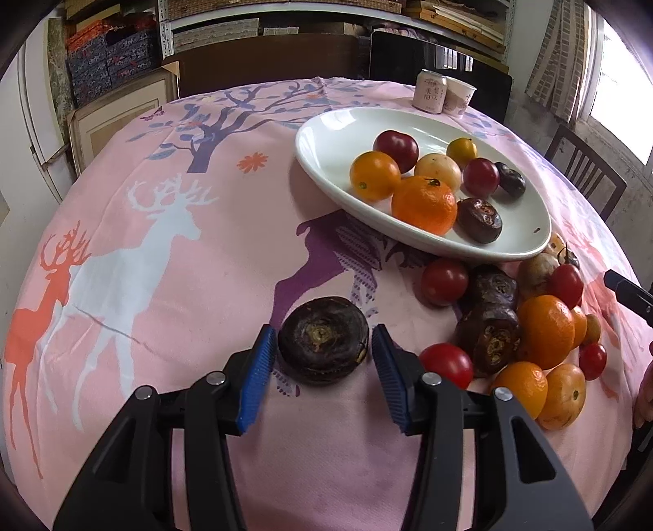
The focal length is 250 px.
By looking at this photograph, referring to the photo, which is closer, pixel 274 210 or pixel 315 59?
pixel 274 210

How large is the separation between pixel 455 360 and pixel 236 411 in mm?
92

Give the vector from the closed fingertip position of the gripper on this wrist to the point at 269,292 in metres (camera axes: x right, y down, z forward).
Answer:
(-0.031, -0.021, 0.013)

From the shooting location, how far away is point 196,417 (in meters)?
0.055

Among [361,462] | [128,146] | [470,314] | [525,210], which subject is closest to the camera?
[361,462]

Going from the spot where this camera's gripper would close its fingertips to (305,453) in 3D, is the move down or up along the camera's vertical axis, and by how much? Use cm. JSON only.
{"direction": "down", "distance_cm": 4.9}

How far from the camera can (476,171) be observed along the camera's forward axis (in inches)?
7.47

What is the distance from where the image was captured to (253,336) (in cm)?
12.6

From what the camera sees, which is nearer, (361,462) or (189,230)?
(361,462)

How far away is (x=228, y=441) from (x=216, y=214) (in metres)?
0.158

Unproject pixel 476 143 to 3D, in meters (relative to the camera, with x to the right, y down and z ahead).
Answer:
(0.198, -0.162, 0.250)

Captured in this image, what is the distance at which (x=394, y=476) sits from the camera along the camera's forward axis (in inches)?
3.29

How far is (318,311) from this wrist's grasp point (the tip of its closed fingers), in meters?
0.022

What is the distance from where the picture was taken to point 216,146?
25.6 cm

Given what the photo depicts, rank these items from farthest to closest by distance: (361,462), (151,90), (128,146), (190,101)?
(151,90) → (190,101) → (128,146) → (361,462)

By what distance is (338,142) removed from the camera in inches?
9.17

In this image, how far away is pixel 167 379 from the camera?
104mm

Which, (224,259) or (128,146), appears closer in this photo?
(224,259)

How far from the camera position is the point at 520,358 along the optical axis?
10.4 centimetres

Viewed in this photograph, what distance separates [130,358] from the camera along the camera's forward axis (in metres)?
0.105

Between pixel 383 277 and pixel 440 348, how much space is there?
0.202ft

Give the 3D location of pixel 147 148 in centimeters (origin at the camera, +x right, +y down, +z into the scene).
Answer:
(-24.8, -17.1, 26.1)

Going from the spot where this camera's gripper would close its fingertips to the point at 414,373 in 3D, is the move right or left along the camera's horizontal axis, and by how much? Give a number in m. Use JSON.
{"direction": "right", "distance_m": 0.033}

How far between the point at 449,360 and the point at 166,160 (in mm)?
328

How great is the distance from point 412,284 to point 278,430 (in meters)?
0.115

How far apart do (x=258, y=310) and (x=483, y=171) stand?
222mm

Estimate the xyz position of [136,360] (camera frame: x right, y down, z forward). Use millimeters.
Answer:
(-105, 51, 105)
